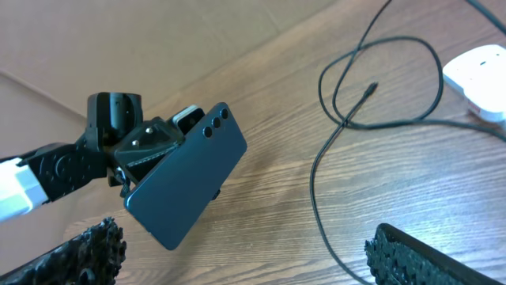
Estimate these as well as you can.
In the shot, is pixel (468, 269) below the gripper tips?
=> yes
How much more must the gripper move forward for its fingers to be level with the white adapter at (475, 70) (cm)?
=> about 26.3 cm
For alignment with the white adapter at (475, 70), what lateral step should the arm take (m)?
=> 0.285 m right
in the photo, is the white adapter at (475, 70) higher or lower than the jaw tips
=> higher
